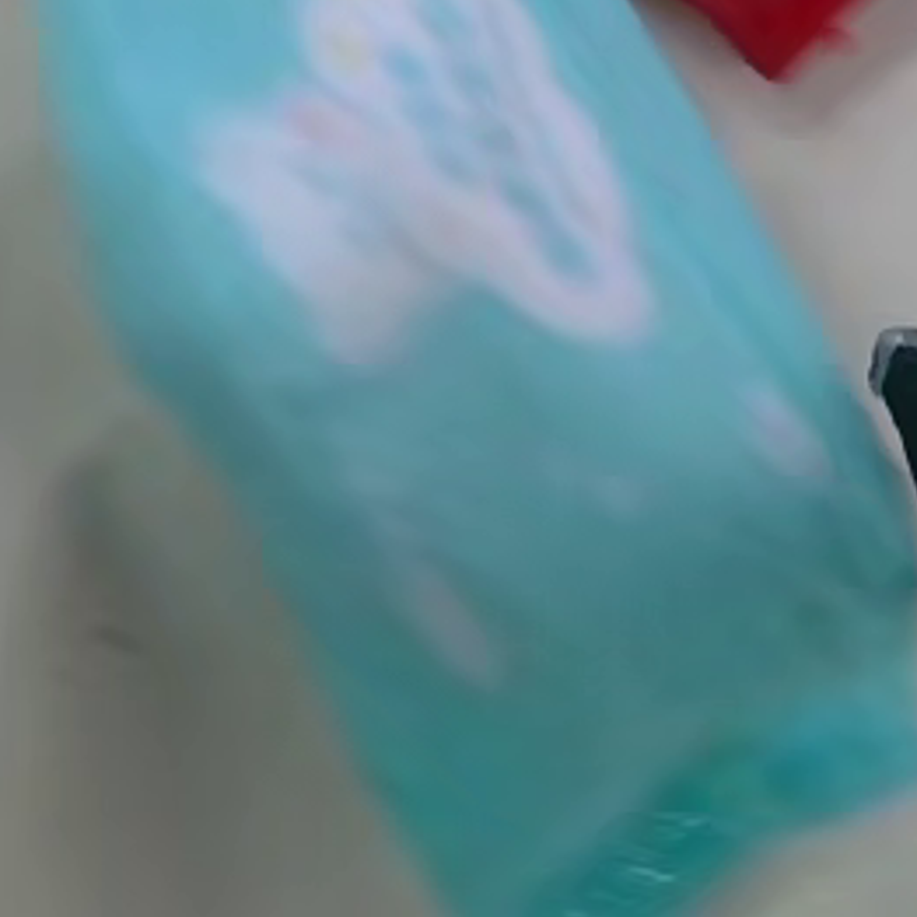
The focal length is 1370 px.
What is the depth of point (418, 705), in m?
0.089
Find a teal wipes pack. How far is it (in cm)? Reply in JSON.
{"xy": [456, 348], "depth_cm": 9.6}
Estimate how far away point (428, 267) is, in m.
0.099
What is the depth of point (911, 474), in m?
0.097
